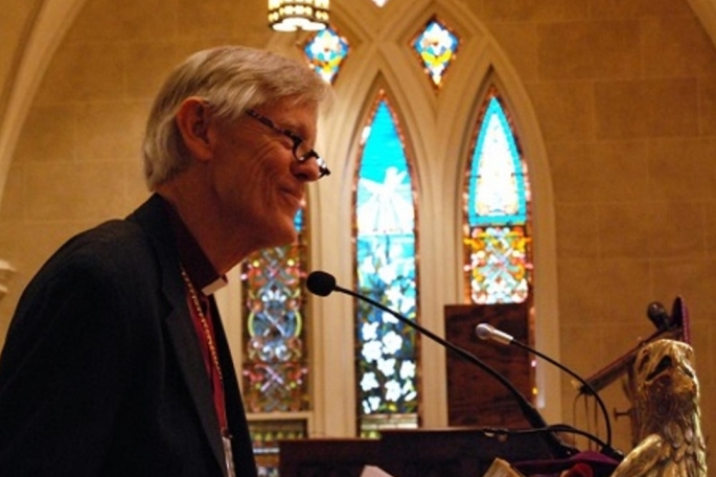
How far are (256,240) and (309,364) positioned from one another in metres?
11.0

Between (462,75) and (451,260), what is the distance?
113 cm

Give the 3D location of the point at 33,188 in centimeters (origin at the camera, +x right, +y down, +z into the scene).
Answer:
(-201, -31, 1449)

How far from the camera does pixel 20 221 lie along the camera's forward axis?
14468 mm

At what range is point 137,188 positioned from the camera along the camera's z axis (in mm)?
14389

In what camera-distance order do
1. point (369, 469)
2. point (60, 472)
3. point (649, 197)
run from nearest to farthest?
point (60, 472)
point (369, 469)
point (649, 197)

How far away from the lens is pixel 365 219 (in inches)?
567

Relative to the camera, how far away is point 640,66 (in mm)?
13925

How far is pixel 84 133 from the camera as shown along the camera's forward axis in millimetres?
14508

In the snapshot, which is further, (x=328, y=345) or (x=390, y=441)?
(x=328, y=345)

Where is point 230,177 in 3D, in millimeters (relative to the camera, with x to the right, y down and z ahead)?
(-181, -87, 3319)

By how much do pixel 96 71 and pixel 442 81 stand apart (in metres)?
2.15

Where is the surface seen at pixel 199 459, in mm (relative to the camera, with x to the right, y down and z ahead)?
(-201, 279, 2957)

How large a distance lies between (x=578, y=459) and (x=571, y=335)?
9.71 meters

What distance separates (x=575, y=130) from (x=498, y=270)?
3.29 ft

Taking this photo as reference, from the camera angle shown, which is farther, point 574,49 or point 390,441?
point 574,49

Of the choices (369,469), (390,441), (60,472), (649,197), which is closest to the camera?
(60,472)

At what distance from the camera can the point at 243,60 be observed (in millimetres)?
3344

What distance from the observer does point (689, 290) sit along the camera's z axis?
13.6 meters

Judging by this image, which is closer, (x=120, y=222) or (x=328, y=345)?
(x=120, y=222)

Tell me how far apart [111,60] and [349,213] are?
177 centimetres

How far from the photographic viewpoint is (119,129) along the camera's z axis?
1448 centimetres

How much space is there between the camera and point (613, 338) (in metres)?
13.6
